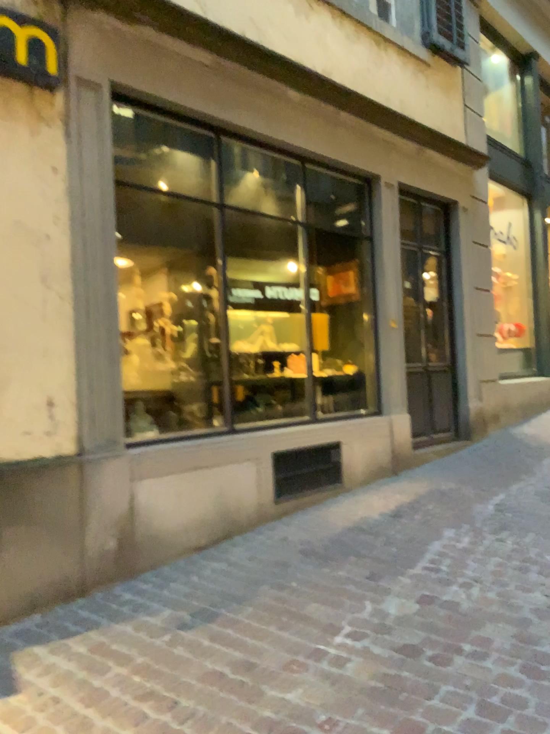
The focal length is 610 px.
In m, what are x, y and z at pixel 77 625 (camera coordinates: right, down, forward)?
(-0.89, 1.20, 2.77)

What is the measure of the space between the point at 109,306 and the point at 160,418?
108 cm

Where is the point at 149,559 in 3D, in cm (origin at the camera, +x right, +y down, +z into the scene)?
(-68, 109, 333)

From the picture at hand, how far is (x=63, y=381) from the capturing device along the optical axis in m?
3.07

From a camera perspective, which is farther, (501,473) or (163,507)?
(501,473)

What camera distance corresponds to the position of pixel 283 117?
14.0 feet

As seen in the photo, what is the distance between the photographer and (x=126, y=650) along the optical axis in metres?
2.43

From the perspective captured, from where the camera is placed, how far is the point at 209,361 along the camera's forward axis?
4129 millimetres

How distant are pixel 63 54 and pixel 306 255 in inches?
82.3

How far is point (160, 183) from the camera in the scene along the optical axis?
421 centimetres

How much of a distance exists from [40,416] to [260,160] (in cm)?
243

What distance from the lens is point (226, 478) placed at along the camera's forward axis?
378 centimetres

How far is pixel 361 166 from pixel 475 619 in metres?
3.61

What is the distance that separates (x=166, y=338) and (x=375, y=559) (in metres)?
1.97

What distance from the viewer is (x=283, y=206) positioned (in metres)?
4.41

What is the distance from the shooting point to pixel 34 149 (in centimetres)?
304

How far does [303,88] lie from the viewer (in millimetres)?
4438

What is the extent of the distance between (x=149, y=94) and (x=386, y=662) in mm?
3111

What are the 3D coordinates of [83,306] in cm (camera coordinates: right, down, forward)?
(-98, -27, 315)

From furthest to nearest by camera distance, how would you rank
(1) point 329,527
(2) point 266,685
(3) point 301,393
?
(3) point 301,393 → (1) point 329,527 → (2) point 266,685

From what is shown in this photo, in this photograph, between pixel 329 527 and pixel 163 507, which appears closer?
pixel 163 507

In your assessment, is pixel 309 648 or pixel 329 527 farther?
pixel 329 527

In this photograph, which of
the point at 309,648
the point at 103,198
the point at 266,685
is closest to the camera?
the point at 266,685
